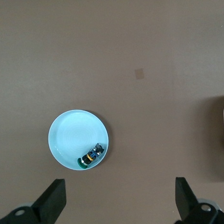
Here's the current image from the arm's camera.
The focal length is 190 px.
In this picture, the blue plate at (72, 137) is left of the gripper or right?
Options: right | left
left
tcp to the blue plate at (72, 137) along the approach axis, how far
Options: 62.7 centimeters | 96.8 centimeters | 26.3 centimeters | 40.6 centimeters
40.6 centimeters
